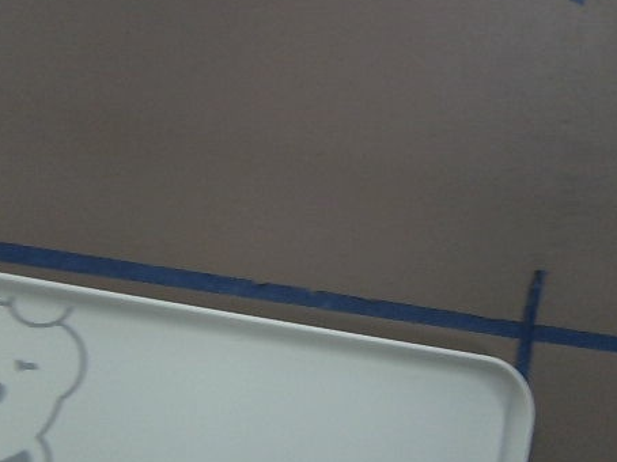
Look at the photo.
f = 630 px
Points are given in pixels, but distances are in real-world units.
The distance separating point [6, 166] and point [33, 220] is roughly 31 mm.
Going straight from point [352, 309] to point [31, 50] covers 222 mm.
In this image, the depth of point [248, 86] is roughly 354 mm.
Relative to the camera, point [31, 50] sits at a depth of 333 mm.
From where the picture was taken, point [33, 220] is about 325 mm away.
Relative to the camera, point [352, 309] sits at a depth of 356 mm.
